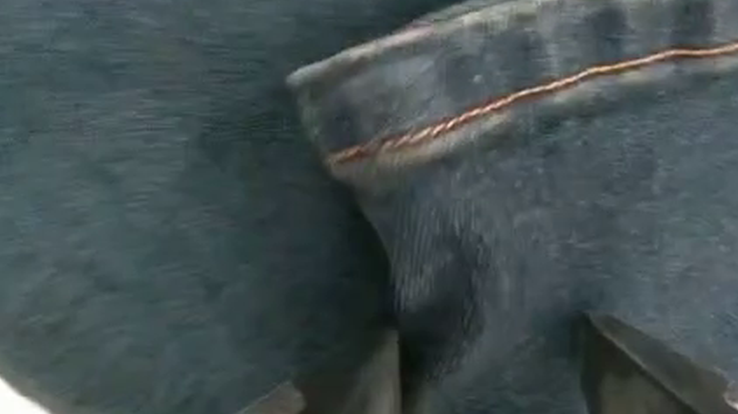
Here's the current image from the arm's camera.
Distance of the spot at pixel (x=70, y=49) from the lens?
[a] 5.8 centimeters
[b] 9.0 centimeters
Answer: [b] 9.0 centimeters
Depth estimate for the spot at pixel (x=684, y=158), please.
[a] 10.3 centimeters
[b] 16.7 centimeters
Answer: [a] 10.3 centimeters
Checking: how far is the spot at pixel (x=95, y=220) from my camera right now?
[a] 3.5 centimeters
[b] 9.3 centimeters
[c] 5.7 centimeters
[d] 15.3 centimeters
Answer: [b] 9.3 centimeters
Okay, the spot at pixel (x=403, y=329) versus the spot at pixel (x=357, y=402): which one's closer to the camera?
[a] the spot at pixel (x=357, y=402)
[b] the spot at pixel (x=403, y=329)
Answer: [a] the spot at pixel (x=357, y=402)
